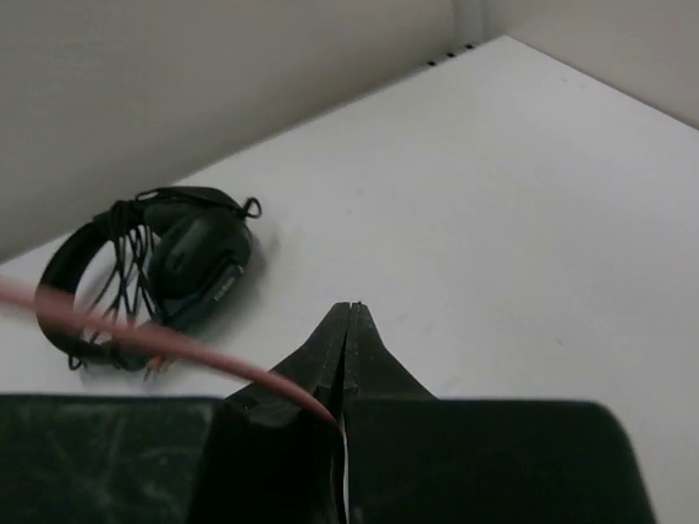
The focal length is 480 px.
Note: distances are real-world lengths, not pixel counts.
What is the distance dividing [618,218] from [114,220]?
427 mm

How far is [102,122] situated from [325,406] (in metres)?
0.556

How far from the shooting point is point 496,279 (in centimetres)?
35.9

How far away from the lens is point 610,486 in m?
0.030

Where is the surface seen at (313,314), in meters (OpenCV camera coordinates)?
(-0.028, 0.041, 0.380)

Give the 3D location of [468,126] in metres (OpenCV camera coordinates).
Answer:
(0.124, -0.141, 0.490)

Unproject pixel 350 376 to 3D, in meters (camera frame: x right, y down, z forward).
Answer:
(0.000, 0.021, 0.089)

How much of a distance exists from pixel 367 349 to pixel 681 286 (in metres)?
0.309

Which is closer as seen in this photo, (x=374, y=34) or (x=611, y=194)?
(x=611, y=194)

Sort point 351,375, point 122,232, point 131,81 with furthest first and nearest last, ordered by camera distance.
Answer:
point 131,81, point 122,232, point 351,375

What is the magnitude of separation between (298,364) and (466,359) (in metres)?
0.249

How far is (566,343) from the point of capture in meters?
0.313

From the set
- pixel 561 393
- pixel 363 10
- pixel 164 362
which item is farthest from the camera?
pixel 363 10

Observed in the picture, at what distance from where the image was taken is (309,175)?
49.8 cm

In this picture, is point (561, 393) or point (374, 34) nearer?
point (561, 393)

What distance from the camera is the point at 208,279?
372 millimetres

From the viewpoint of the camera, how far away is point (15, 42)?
18.12 inches

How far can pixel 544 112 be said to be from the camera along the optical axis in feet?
1.553

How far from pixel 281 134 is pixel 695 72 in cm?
41.1

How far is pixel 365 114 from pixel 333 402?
0.509 m

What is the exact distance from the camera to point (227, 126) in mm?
589

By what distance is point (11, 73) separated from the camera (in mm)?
474

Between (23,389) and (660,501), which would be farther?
(23,389)
